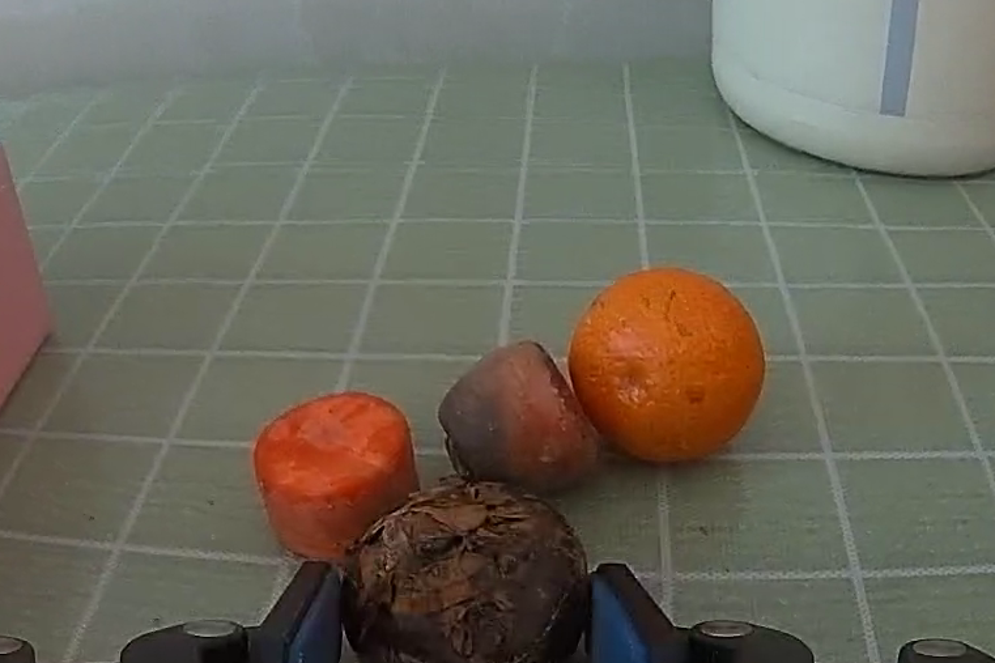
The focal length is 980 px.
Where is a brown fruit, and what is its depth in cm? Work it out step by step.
Position in the image: (514, 425)
Endpoints: (477, 363), (550, 493)
Span in pixels = sqrt((550 - 477)**2 + (493 - 363)**2) = 149 px
Physical span ~ 2.9 cm
Depth = focal length * physical span / span in pixels = 980 * 2.9 / 149 = 19.1 cm
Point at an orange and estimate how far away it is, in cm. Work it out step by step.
Position in the image: (666, 353)
Endpoints: (605, 289), (731, 438)
Span in pixels = sqrt((731 - 605)**2 + (438 - 289)**2) = 195 px
Physical span ~ 3.9 cm
Depth = focal length * physical span / span in pixels = 980 * 3.9 / 195 = 19.6 cm
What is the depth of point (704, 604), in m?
0.174
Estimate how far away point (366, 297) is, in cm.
26.5
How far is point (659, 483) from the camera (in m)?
0.200
